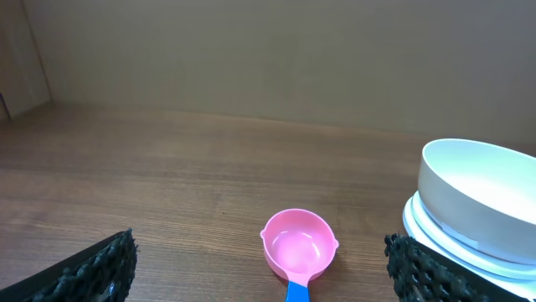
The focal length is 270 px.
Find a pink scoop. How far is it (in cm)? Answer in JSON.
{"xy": [300, 242], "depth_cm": 30.4}
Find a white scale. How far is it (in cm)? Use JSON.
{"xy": [512, 276], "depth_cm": 26.2}
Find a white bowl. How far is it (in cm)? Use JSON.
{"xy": [477, 175], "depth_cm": 35.5}
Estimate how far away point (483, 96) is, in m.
0.576
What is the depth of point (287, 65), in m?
0.570
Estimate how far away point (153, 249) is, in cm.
29.3
